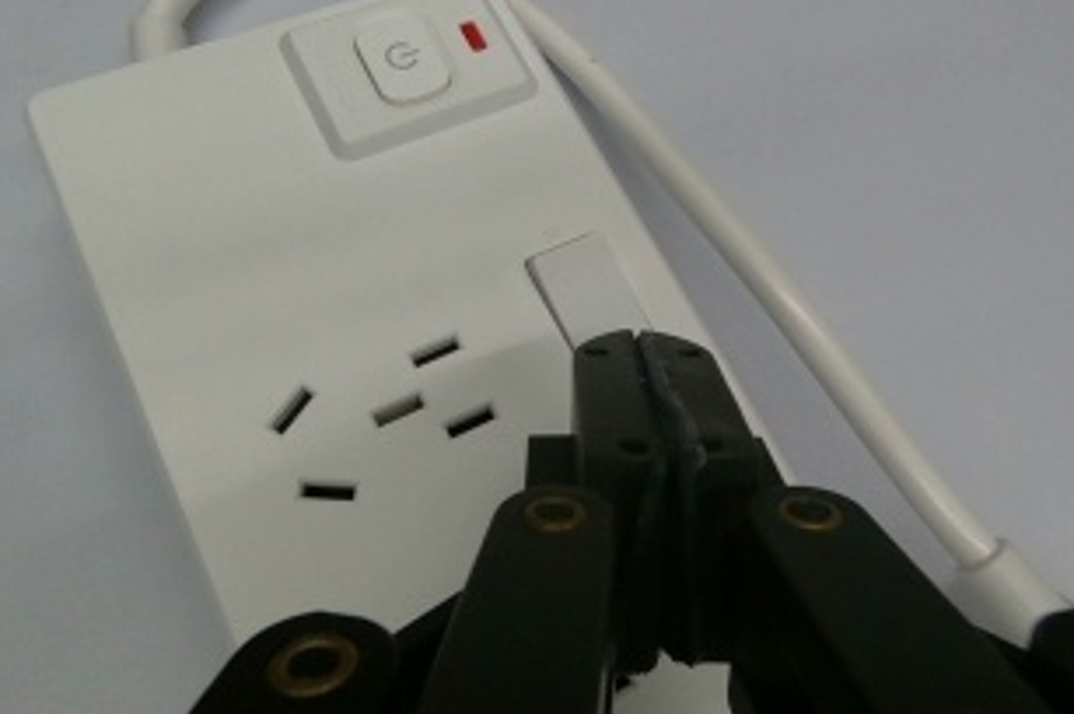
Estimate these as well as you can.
> how far away is the white square power button at <400, 50> from the camera in this shot
A rough figure will do. Tell me briefly.
It's 13 cm away.
